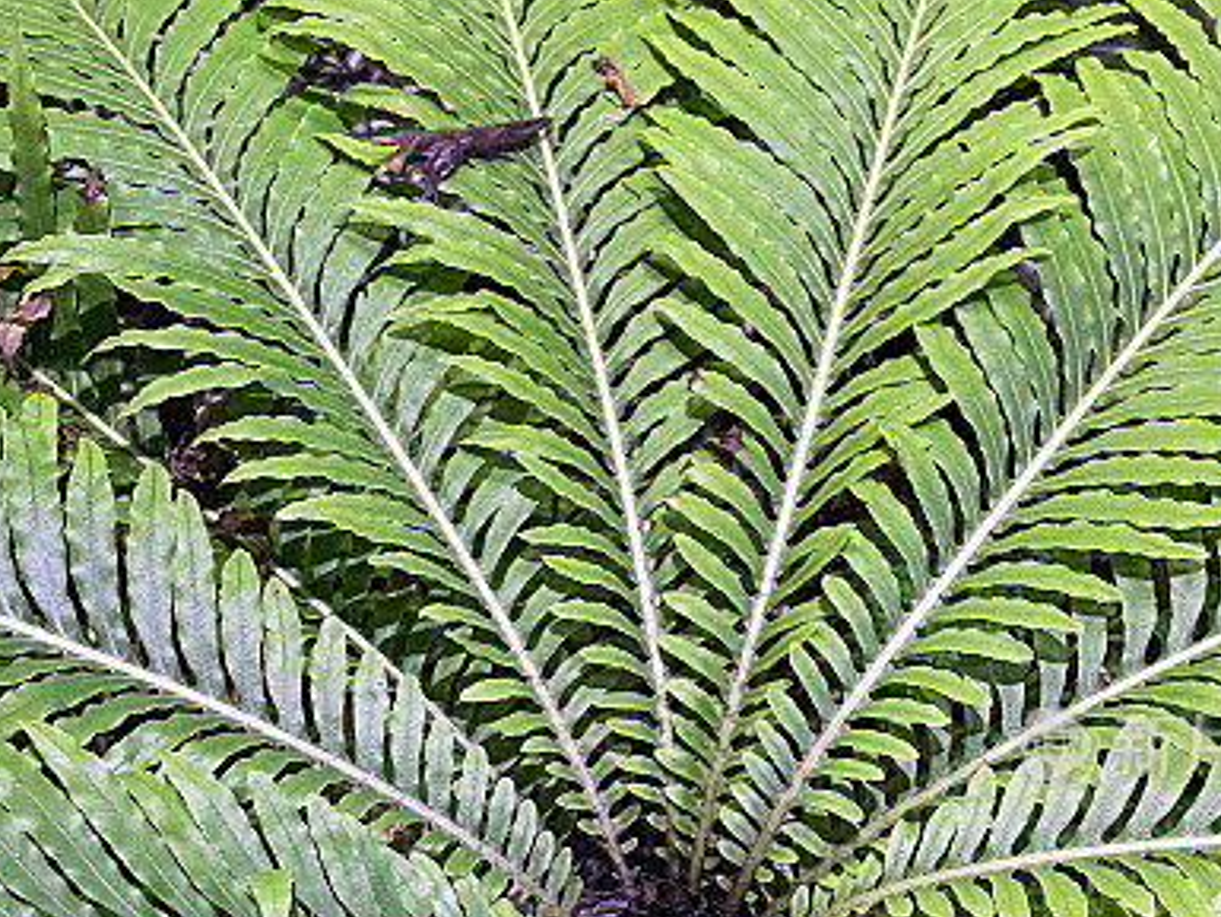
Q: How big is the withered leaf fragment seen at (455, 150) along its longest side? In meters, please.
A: 0.073 meters.
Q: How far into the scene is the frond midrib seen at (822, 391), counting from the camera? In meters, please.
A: 1.019 meters.
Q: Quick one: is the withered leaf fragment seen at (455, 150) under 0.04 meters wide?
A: Yes.
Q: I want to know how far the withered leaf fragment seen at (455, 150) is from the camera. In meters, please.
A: 1.010 meters.
